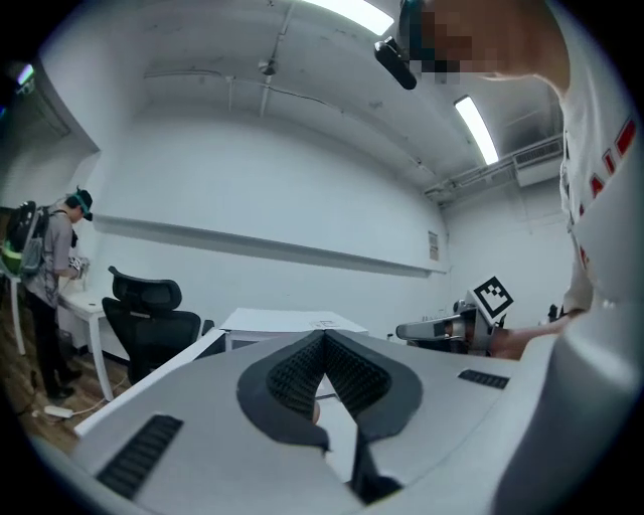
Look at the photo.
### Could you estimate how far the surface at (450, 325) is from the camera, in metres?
Roughly 0.176 m.

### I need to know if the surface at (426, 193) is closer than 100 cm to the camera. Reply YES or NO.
NO

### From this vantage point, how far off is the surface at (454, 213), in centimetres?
267.2 cm from the camera.

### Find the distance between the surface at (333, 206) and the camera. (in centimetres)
Around 166.2 cm.

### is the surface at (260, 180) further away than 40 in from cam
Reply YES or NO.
YES

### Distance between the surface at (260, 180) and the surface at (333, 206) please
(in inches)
About 32.6 in.

